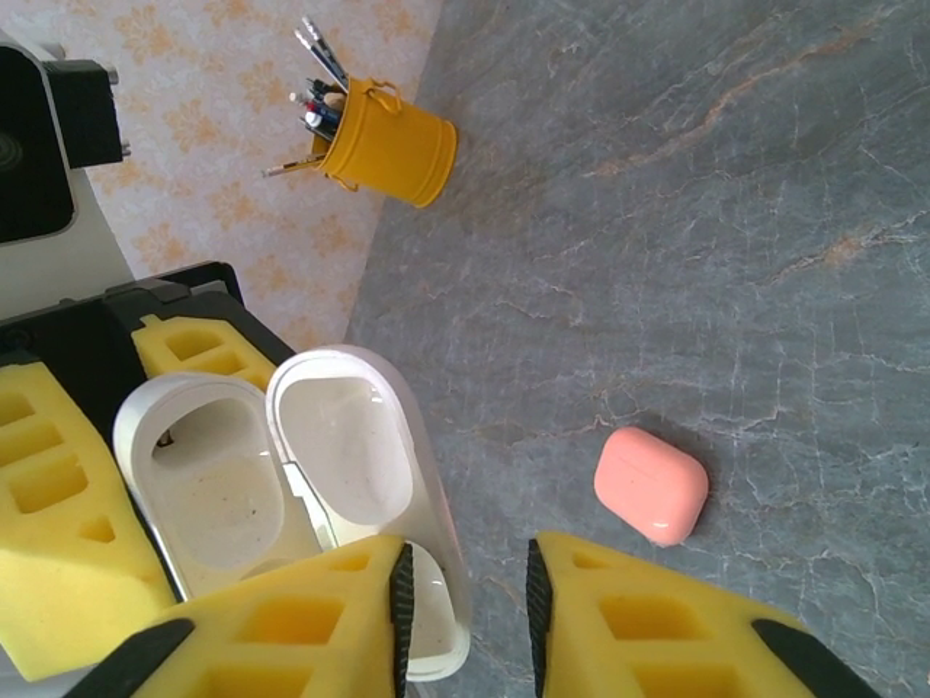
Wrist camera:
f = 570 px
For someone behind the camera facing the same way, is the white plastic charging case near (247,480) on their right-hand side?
No
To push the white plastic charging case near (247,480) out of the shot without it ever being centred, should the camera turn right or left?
Right
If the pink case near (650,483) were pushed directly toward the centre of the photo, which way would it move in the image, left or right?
Left
